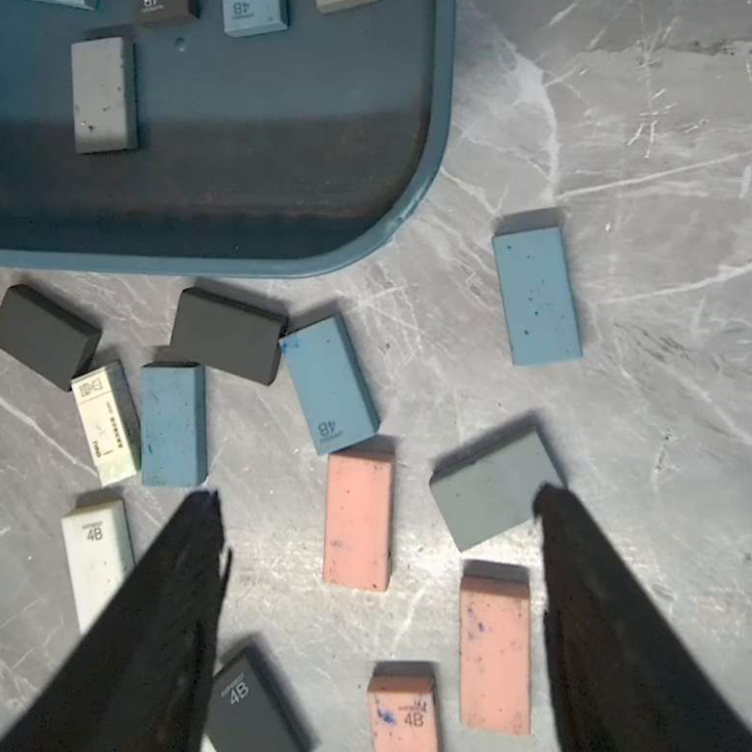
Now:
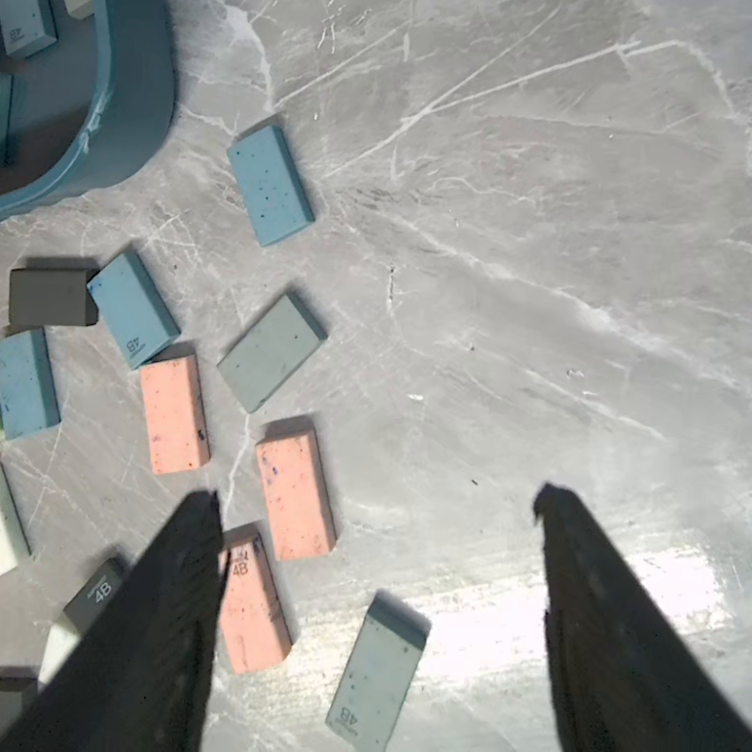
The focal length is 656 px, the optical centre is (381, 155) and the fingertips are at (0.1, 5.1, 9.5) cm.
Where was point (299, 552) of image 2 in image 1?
[491, 723]
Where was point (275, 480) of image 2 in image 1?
[480, 636]
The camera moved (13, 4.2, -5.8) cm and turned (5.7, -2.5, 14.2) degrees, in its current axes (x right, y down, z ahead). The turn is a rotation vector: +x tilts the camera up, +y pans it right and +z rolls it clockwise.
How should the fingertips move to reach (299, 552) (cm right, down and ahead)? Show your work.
Match in image 1: (491, 723)
Lens distortion: small
With the camera's turn undone = (491, 723) rotated by (-5.7, 2.5, -14.2) degrees = (693, 802)
Parallax in x = 693 - 299 = 394 px
Pixels from centre = 693 - 381 = 312 px
Depth = (focal length * move right - pixels from centre * move ahead) / parallax = (656 * 13 - 312 * (-5.8)) / 394 = (8528 - (-1809.6)) / 394 = 10337.6 / 394 = 26.2 cm
Right of the camera ~ -3.3 cm
Down from the camera ~ 14.9 cm
From the fingertips = (right, down, depth) - fingertips = (-3.3, 14.9, 26.2) - (0.1, 5.1, 9.5) = (-3.4, 9.8, 16.7) cm
If I closed now, would that point be between the fingertips? no
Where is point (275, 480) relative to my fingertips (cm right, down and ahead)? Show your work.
Match in image 1: (480, 636)
Lens distortion: small
With the camera's turn undone = (480, 636) rotated by (-5.7, 2.5, -14.2) degrees = (653, 703)
Parallax in x = 653 - 275 = 378 px
Pixels from centre = 653 - 381 = 272 px
Depth = (focal length * move right - pixels from centre * move ahead) / parallax = (656 * 13 - 272 * (-5.8)) / 378 = (8528 - (-1577.6)) / 378 = 10105.6 / 378 = 26.7 cm
Right of the camera ~ -4.3 cm
Down from the camera ~ 12.4 cm
From the fingertips = (right, down, depth) - fingertips = (-4.3, 12.4, 26.7) - (0.1, 5.1, 9.5) = (-4.4, 7.3, 17.2) cm
If I closed now, would that point be between the fingertips? no
